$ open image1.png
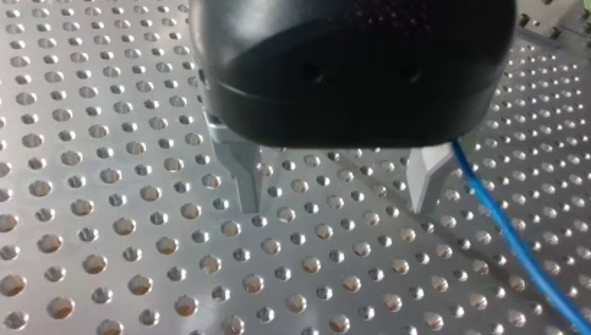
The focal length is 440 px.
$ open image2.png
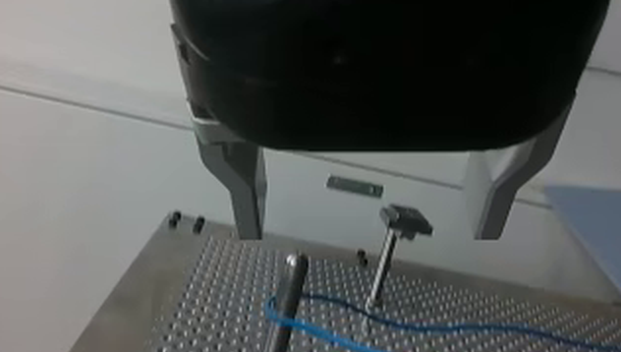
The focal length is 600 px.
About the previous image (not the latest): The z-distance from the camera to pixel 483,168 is 26.9 centimetres.
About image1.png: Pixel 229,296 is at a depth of 18.1 centimetres.
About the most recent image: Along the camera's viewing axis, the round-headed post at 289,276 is 27.4 centimetres out.
